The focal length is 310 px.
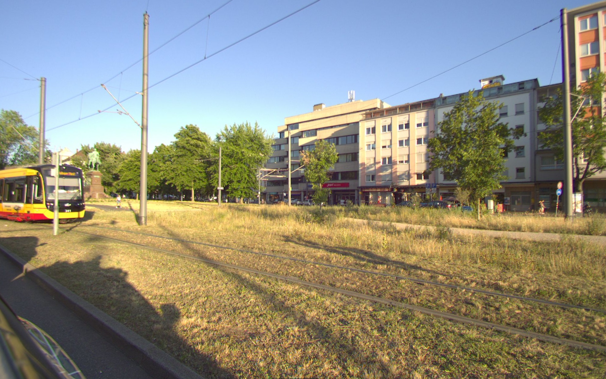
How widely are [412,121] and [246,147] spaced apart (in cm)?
3045

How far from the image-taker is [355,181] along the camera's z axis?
6813cm

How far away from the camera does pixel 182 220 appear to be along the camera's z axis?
20.9 metres

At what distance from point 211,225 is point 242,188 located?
140 ft

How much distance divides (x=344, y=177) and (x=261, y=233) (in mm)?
68240

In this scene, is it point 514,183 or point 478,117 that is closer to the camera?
point 478,117

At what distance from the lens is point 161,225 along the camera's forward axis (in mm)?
17851

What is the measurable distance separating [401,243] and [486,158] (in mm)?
8880

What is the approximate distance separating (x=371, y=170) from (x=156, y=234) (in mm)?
50425

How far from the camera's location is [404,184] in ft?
181

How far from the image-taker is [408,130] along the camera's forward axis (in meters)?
55.0

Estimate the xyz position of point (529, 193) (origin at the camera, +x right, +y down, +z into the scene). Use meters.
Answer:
(32.02, 0.72, 43.70)

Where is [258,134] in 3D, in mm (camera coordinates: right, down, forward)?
(-7806, -10279, 61542)

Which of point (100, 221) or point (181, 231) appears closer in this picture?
point (181, 231)

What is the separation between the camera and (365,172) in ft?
198

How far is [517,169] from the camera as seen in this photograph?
146ft

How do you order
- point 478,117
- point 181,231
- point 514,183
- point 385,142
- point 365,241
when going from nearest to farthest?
point 365,241, point 181,231, point 478,117, point 514,183, point 385,142

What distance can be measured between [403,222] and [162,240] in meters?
13.9

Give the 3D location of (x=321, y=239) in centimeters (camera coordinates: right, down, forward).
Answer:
(87, 188, 1194)

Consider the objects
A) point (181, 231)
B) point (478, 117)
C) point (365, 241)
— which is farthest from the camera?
point (478, 117)

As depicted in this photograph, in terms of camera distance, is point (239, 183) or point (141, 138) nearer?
point (141, 138)

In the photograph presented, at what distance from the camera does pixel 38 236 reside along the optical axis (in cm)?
1218

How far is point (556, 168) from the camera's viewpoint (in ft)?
136
